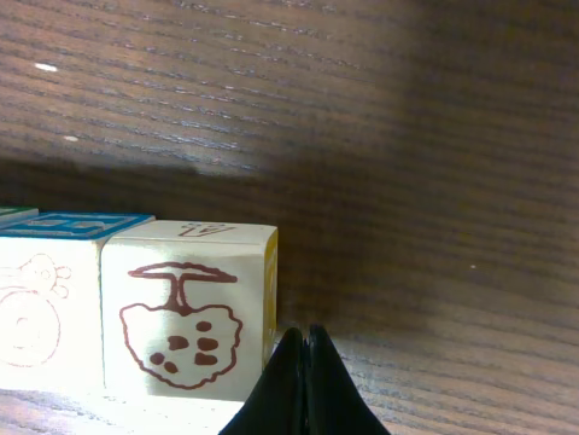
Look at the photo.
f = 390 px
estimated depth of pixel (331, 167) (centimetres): 10
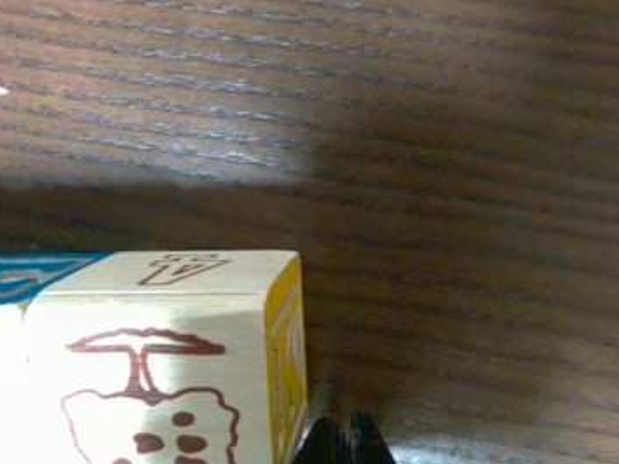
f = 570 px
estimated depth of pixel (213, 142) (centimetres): 9
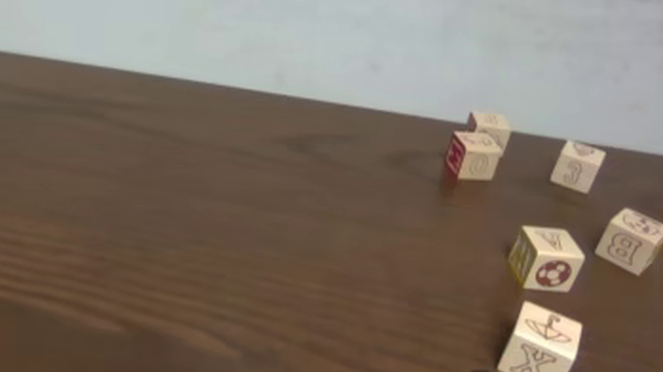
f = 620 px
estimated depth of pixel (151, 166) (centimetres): 46
